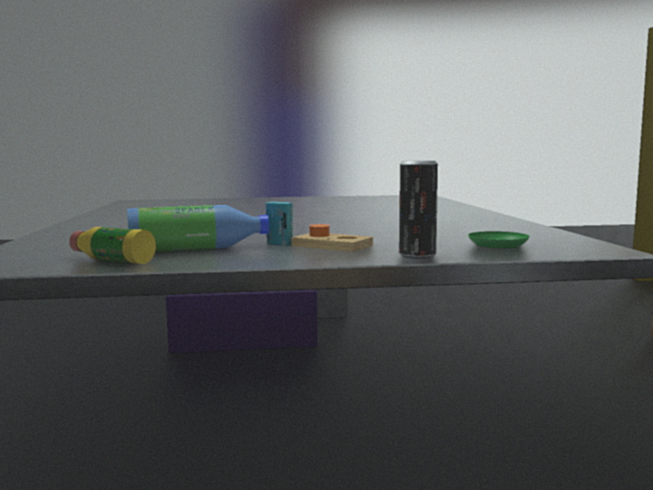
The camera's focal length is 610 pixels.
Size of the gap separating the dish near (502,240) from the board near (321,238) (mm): 148
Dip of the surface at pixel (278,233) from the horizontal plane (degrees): 90
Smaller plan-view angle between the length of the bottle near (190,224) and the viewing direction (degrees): 73
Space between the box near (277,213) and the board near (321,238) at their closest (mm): 5
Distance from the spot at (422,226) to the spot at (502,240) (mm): 152
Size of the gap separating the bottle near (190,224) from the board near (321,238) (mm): 37
